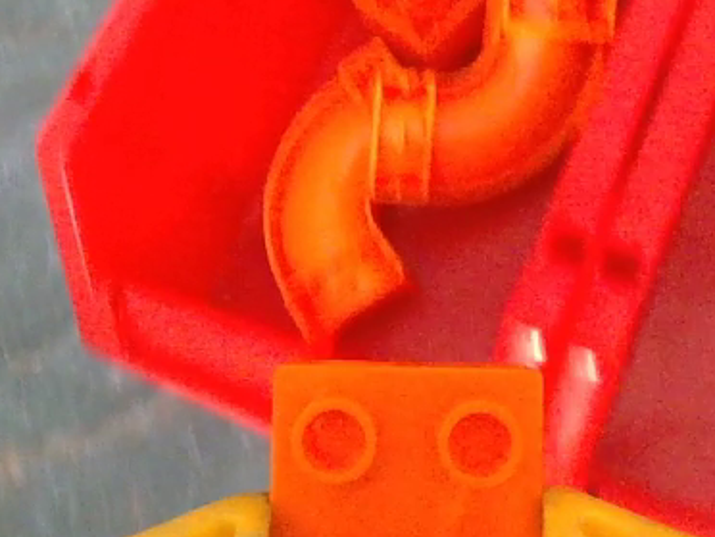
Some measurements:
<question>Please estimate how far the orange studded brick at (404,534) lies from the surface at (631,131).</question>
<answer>My estimate is 0.086 m.</answer>
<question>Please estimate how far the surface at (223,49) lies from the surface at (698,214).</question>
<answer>My estimate is 0.135 m.</answer>
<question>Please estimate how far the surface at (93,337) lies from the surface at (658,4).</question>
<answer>My estimate is 0.156 m.</answer>
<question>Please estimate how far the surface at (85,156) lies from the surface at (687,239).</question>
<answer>My estimate is 0.154 m.</answer>
